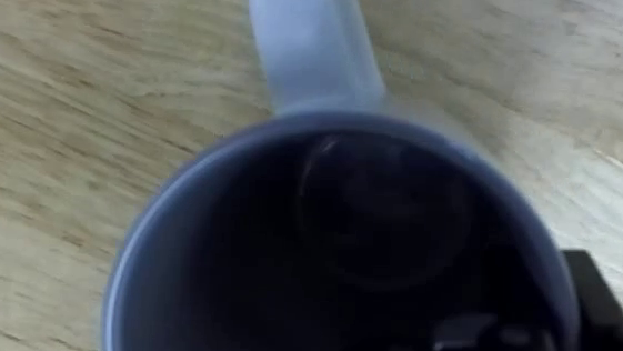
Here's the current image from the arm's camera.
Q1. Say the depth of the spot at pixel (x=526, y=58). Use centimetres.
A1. 26.5 cm

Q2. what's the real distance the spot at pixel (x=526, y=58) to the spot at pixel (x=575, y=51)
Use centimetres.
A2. 1.6 cm

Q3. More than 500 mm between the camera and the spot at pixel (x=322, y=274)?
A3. No

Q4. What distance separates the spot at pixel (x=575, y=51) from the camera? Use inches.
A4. 10.3 in

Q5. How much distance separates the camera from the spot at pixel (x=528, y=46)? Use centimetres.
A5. 26.4 cm

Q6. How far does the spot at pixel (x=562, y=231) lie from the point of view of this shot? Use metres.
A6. 0.271 m

